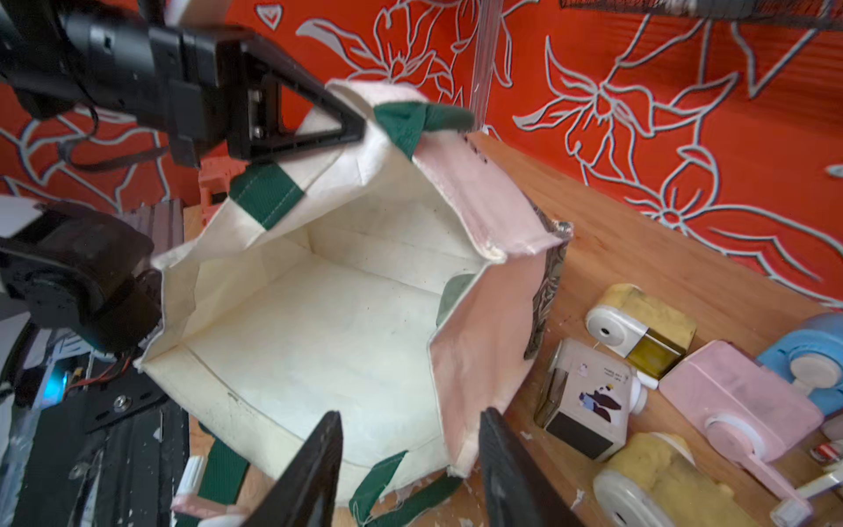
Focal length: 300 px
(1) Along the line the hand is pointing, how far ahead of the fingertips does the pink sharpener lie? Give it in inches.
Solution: 4.2
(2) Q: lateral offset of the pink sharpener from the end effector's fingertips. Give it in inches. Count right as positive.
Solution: 10.6
